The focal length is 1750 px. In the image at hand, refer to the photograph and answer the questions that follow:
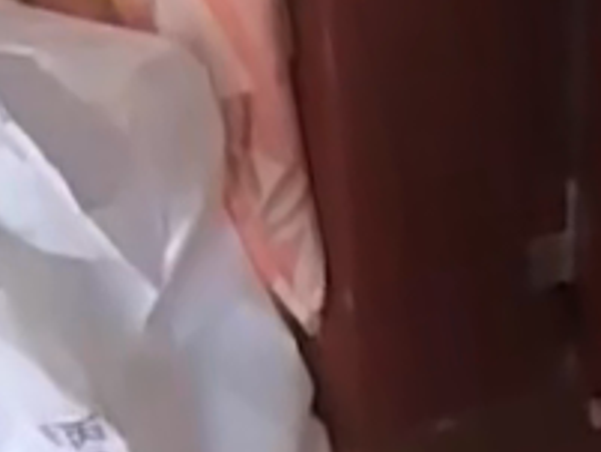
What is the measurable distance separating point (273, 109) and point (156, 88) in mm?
199

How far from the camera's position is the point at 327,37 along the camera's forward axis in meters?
1.443

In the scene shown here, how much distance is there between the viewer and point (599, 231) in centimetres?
163.0

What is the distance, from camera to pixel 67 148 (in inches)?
50.22

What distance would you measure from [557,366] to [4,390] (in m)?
0.574

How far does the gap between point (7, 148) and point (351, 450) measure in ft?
1.762

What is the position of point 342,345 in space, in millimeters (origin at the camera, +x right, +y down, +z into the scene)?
(38, 110, 1619)

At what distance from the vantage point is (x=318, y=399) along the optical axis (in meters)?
1.640

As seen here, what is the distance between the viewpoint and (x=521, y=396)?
1.681m

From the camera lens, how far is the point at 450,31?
1534 millimetres

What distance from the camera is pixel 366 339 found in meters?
1.627

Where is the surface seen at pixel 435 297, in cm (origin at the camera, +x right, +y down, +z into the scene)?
(12.3, 6.6, 162.2)

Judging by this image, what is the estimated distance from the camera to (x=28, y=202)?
1347 mm

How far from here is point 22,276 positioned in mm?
1471

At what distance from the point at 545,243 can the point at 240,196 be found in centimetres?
29.2

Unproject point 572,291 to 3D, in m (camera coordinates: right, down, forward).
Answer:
(0.252, 0.061, 1.652)
